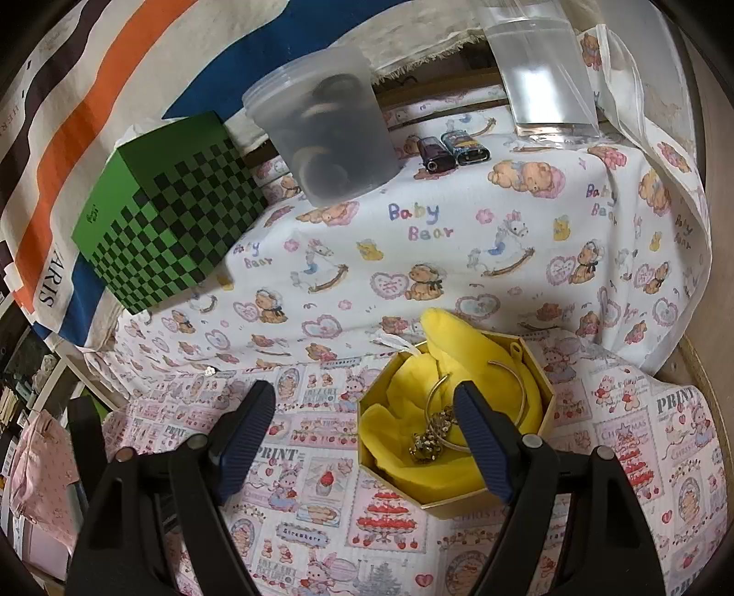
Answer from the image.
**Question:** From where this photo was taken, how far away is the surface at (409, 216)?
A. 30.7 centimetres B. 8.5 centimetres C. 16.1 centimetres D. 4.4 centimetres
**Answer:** C

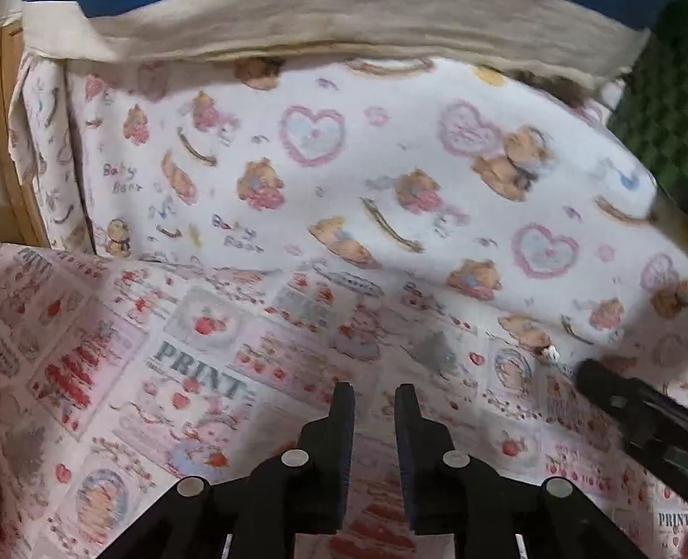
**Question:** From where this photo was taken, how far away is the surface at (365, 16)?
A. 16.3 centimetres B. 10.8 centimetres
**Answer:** B

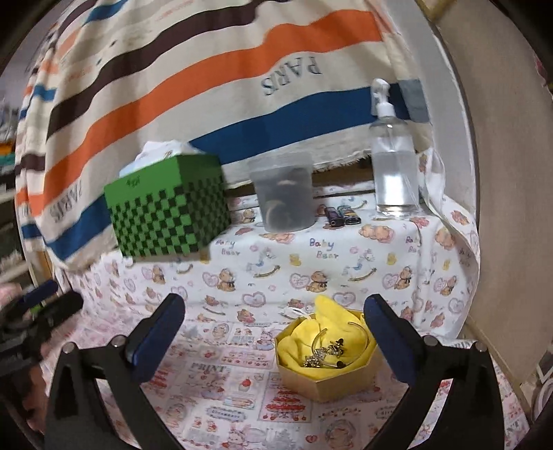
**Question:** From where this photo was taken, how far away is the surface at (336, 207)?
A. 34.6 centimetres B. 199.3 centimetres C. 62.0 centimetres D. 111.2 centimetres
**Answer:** A

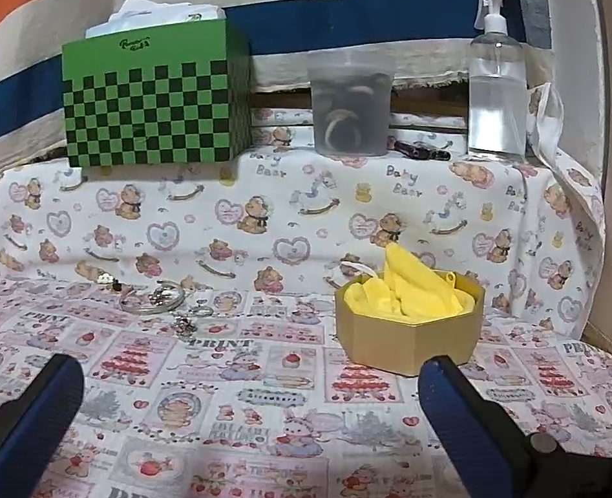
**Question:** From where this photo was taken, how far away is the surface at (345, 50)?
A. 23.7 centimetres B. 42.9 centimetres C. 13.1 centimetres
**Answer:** B

